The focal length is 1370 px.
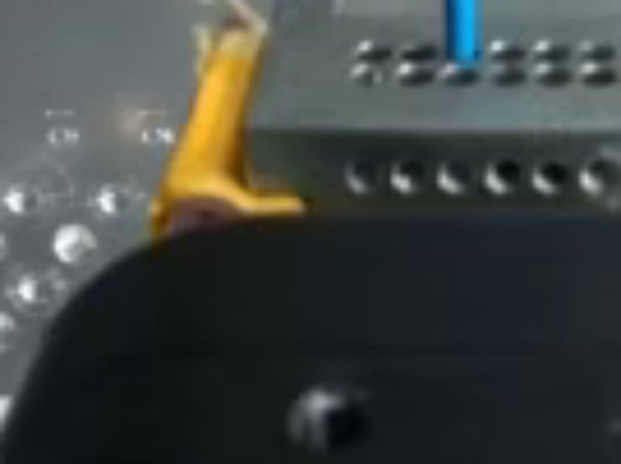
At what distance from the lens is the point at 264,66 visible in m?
0.120

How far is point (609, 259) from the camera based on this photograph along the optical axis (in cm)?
8.2

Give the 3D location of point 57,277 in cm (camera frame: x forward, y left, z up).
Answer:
(30.4, 5.4, -1.0)

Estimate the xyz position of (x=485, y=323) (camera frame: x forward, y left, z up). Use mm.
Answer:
(79, -10, -5)

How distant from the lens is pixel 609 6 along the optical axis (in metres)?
0.256

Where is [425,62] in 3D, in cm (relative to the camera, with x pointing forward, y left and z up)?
(11.9, -1.0, 1.5)

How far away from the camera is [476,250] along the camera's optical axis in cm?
8.4

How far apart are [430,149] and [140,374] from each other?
4.1 centimetres

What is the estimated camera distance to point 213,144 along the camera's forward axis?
119 millimetres

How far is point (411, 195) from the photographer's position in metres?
0.115

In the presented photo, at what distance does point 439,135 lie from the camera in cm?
11.1

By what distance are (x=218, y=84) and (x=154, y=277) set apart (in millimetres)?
43

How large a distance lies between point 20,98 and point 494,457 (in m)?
0.235

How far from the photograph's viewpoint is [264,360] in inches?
3.06

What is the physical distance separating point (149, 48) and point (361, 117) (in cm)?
17.5

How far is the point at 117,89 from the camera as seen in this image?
0.938 feet

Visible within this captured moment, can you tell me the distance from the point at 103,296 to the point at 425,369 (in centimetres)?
2.2

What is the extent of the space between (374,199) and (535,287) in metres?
0.036

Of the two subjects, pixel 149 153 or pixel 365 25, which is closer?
pixel 365 25
